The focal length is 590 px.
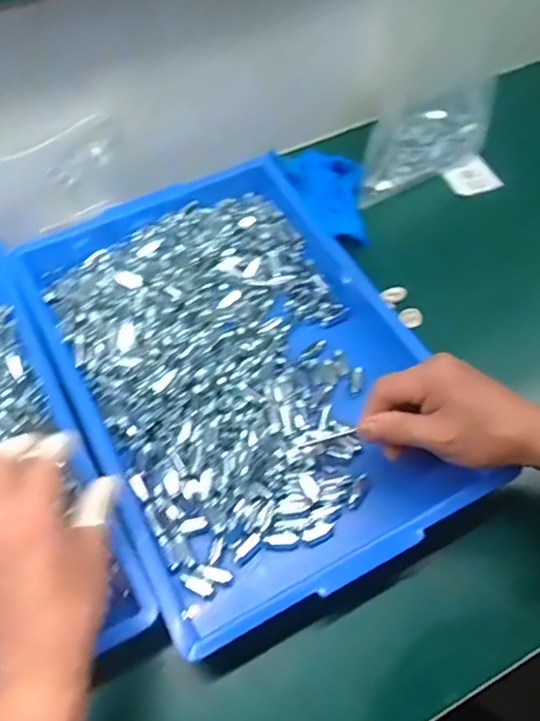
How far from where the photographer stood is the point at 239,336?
548mm

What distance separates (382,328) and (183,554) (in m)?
0.259

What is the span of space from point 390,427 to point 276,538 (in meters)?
0.128

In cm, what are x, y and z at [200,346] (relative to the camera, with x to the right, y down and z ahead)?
(-6.2, -1.2, 52.8)

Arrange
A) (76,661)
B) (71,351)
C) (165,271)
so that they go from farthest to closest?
1. (165,271)
2. (71,351)
3. (76,661)

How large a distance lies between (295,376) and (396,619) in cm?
22.0

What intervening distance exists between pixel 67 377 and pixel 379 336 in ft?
0.908

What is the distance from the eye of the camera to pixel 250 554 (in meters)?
0.449

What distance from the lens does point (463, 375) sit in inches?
16.16

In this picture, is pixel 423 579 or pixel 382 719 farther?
pixel 423 579

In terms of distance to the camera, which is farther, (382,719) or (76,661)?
(382,719)

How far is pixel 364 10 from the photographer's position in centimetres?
108.6

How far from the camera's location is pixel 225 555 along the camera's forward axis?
449 mm

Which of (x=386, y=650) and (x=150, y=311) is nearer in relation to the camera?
(x=386, y=650)

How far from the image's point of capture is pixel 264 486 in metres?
0.472

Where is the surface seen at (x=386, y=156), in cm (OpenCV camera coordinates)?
(13.4, -23.3, 69.7)

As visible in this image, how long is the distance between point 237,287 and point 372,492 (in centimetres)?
24.1

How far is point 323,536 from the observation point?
0.459 meters

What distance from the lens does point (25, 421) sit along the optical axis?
1.619ft

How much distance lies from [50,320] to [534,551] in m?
0.461

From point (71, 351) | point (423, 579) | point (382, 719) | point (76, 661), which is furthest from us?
point (71, 351)

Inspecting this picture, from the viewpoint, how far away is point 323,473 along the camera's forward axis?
48.7cm

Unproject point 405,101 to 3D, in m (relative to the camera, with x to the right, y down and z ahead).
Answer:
(0.252, -0.479, 1.138)
